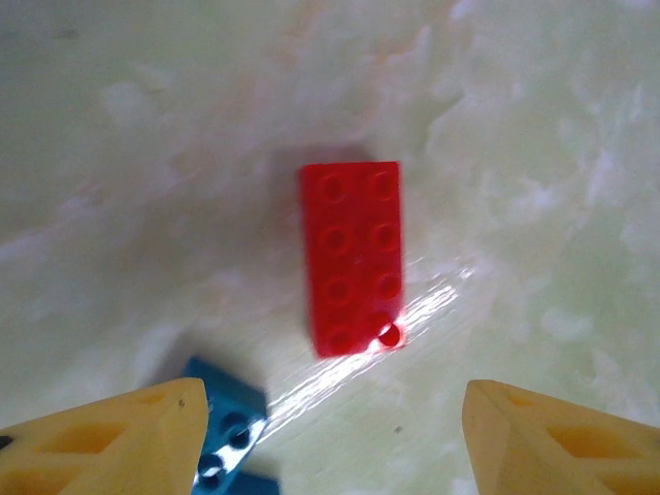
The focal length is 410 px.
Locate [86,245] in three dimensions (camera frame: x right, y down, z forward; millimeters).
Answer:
(-80, 0, 133)

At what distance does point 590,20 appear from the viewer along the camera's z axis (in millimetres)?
159

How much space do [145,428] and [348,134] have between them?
11.2 cm

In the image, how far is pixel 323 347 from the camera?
0.134 m

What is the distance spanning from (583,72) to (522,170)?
1.84 inches

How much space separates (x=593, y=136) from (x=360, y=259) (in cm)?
11.6

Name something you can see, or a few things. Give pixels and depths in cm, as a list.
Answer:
- loose red brick [351,258]: 13.1 cm
- loose blue brick [222,406]: 13.0 cm

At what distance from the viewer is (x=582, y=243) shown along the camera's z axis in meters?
0.171

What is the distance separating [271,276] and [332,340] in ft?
0.105

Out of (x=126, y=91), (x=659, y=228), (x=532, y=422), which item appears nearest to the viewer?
(x=532, y=422)

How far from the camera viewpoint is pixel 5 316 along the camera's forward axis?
0.130 m

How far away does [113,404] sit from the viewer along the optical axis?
0.076 m

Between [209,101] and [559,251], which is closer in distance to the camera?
[209,101]

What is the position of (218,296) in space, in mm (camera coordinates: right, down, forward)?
(-40, 17, 143)

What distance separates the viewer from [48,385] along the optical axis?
0.135 m

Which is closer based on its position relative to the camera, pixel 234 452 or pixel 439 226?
pixel 234 452

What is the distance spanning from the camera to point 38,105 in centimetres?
12.5

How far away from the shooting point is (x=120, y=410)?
7.3cm
